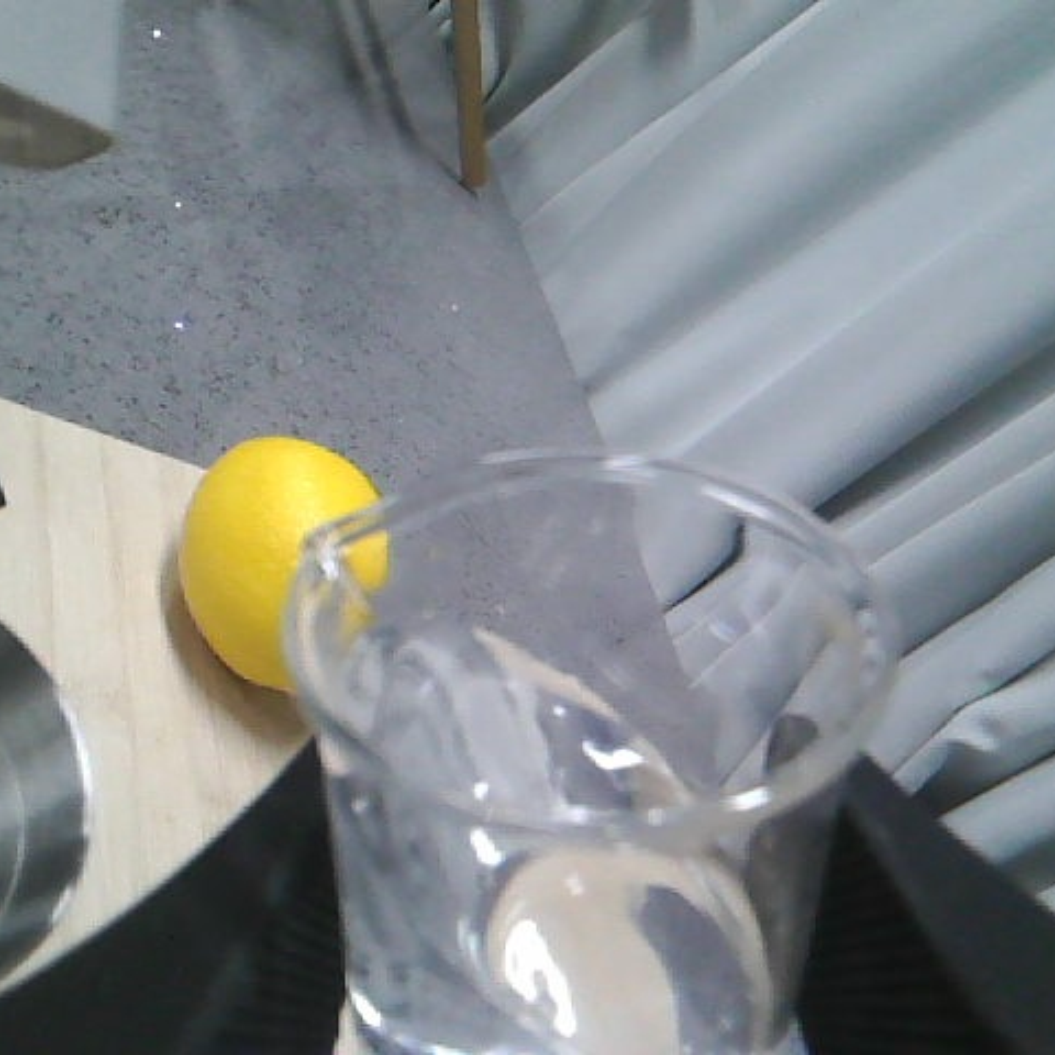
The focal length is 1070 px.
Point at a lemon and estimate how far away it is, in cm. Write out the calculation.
Position in the image: (273, 489)
Endpoints: (214, 649), (310, 442)
Apparent size = sqrt((310 - 214)^2 + (649 - 442)^2) = 228 px
Physical size: about 7.1 cm
Depth = focal length * physical size / apparent size = 1070 * 7.1 / 228 = 33.3 cm
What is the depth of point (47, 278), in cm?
40.9
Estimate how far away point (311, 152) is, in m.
0.659
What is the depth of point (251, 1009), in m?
0.073
